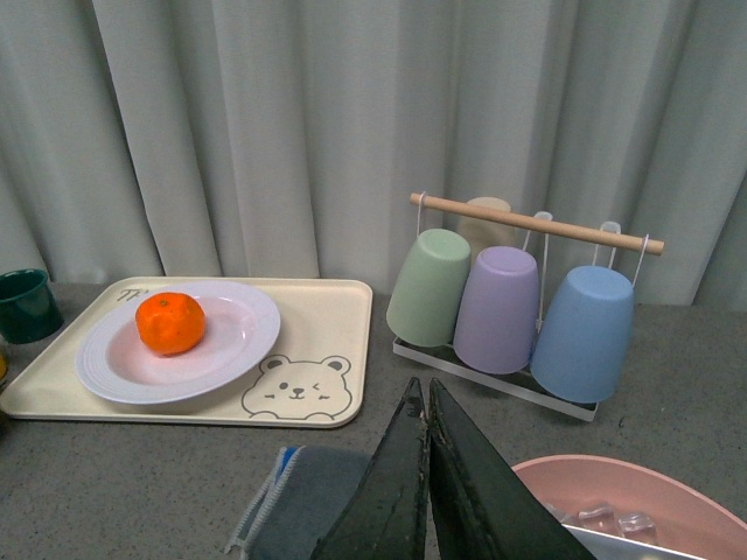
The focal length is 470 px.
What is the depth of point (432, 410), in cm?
8.7
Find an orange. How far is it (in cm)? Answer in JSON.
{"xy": [169, 320], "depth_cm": 52.6}
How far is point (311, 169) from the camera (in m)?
0.613
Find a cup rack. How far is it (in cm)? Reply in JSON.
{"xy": [517, 384], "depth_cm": 49.4}
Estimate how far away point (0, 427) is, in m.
0.465
